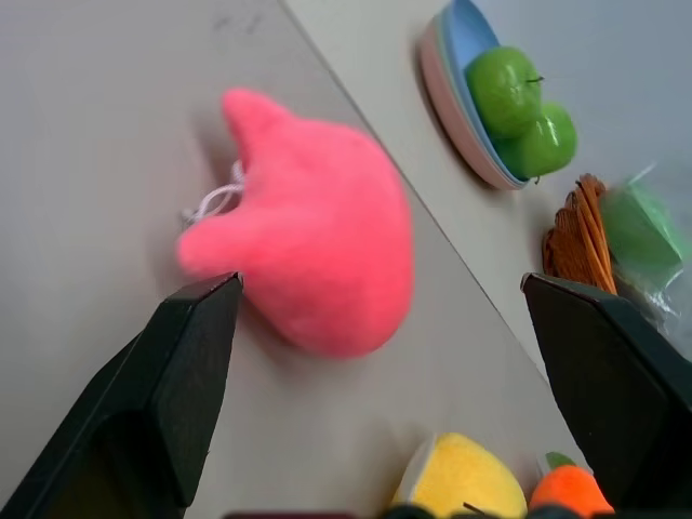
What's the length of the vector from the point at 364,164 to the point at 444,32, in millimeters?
It comes to 248 mm.
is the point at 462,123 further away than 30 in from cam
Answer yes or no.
No
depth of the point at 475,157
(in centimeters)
It's 35.6 cm away.
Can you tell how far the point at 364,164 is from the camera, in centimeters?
15.4 cm, roughly.
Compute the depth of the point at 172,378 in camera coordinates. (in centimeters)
It's roughly 6.4 cm from the lens.
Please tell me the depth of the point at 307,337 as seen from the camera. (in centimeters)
Maybe 14.6 cm.
